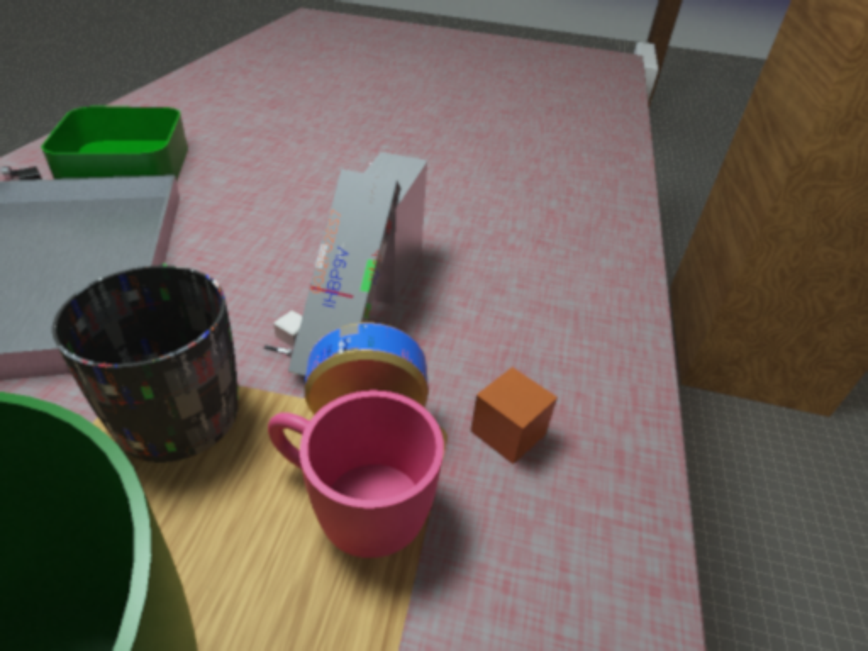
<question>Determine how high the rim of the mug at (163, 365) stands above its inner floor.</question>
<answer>9.4 cm</answer>
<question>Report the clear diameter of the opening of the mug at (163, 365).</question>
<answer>9.5 cm</answer>
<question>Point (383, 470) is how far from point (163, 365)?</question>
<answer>15.8 cm</answer>
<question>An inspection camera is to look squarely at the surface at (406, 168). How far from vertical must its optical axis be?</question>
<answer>0°</answer>
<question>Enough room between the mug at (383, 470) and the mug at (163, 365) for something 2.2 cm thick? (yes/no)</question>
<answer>yes</answer>
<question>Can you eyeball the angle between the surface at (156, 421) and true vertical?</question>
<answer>4°</answer>
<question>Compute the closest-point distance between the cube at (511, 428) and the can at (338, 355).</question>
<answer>3.4 cm</answer>
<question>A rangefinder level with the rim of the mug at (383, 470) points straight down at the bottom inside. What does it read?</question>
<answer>6.4 cm</answer>
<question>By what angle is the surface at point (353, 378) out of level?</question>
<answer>90°</answer>
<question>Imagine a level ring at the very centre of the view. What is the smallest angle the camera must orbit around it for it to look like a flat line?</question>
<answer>41°</answer>
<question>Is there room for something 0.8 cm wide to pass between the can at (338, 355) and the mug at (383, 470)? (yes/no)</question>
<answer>yes</answer>
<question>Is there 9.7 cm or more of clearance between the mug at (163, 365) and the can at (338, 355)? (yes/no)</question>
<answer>no</answer>
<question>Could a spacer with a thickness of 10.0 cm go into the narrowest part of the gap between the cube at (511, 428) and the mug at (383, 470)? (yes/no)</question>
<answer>no</answer>
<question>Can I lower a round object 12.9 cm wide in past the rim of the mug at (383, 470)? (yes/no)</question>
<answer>no</answer>
